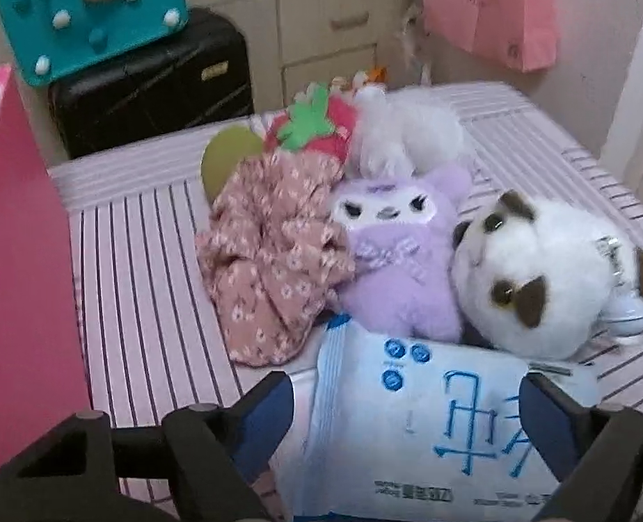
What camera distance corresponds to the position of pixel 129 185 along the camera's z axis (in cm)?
31.6

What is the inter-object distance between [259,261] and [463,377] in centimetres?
9.2

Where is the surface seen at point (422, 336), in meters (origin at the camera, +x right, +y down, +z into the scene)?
(0.042, 0.031, 0.212)

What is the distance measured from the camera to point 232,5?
0.95 metres

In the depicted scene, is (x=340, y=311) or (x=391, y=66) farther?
(x=391, y=66)

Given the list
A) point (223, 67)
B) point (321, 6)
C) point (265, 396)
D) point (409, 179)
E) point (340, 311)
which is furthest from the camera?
point (321, 6)

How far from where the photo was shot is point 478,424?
0.552ft

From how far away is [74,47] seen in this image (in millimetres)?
696

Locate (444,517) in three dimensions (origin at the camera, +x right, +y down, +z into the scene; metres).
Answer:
(0.036, 0.081, 0.145)

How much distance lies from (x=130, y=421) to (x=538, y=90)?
88.0 centimetres

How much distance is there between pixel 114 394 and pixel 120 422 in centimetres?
1.5

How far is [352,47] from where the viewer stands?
1.16 meters

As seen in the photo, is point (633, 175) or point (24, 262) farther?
point (633, 175)

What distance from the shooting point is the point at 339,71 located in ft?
3.92

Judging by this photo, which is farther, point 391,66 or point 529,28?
point 391,66

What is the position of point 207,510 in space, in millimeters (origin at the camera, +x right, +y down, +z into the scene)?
(-17, 34, 65)

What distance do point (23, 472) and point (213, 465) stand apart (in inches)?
1.32

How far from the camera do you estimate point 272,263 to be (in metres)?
0.20

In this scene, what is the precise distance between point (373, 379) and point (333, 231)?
6.4 cm

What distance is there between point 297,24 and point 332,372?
1.04 m

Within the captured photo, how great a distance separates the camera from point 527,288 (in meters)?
0.18

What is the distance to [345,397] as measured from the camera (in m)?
0.17

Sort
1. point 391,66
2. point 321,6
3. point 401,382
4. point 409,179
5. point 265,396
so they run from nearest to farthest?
point 265,396
point 401,382
point 409,179
point 321,6
point 391,66
